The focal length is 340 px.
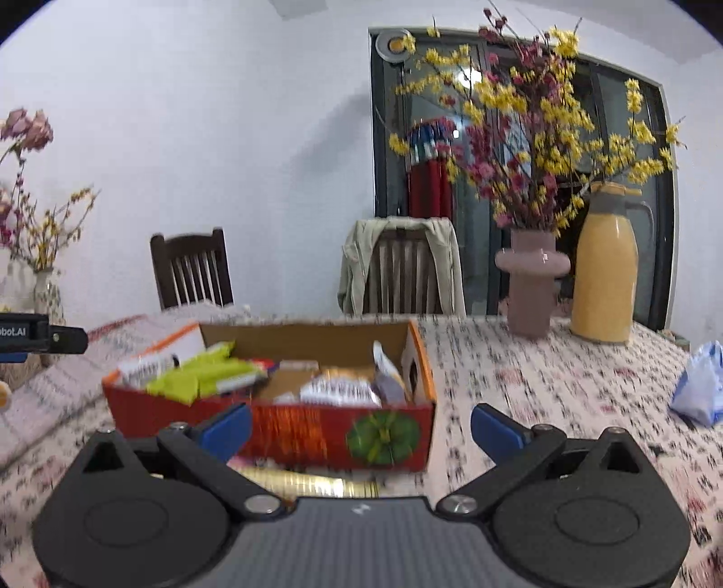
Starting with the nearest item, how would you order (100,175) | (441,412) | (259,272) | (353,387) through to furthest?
(353,387) → (441,412) → (100,175) → (259,272)

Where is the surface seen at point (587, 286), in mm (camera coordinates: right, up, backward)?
(430, 77, -539)

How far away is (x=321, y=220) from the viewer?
1914mm

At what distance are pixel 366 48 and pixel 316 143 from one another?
795 mm

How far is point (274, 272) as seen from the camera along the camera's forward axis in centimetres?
187.4

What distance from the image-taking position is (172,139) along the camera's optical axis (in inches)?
35.62

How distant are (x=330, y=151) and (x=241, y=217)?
0.743m

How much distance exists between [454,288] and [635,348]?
3.028 feet

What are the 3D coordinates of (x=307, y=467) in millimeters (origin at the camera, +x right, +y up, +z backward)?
(-48, -119, -265)

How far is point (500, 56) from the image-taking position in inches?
62.85

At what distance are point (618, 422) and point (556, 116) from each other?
40.9cm

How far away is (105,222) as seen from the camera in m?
0.679

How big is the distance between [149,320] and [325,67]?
191.5 cm

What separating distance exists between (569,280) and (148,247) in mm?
3730

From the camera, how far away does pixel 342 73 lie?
168.0 cm

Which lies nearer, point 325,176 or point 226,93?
point 226,93

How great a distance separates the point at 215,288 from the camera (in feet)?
4.004

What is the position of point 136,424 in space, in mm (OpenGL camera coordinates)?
(-226, -98, -269)

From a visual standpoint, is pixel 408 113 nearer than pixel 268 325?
No

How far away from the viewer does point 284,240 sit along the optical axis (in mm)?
1896

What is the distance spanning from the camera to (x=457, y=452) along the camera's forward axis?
0.930 ft

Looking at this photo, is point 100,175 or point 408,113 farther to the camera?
point 408,113

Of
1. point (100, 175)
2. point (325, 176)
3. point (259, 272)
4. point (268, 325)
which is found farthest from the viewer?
point (325, 176)
